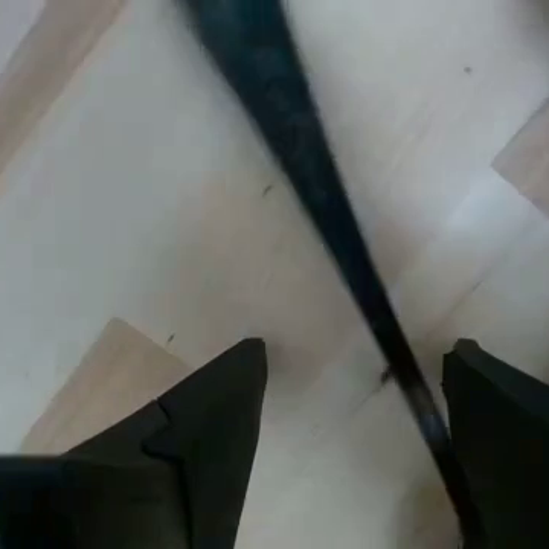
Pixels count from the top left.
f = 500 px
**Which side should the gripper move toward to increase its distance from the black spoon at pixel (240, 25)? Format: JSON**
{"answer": "right"}

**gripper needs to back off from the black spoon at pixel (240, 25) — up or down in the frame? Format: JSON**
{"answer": "down"}

